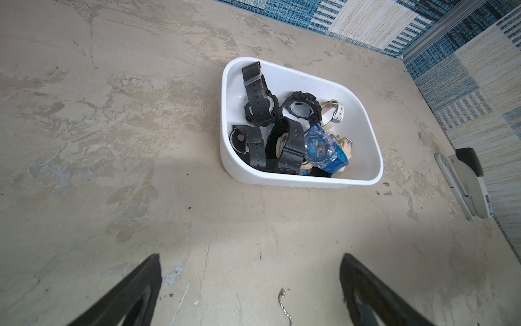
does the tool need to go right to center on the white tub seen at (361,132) yes
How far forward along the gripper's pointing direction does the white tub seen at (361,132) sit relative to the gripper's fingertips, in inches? approx. 9.2 inches
